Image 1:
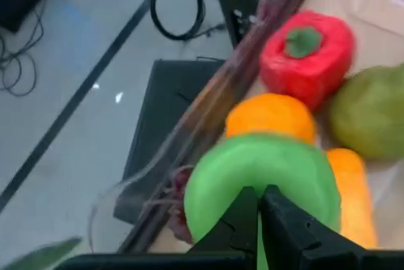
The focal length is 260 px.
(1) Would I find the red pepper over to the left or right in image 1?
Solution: Right
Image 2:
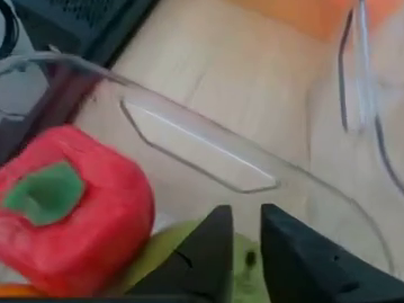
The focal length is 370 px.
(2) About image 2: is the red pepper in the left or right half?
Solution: Left
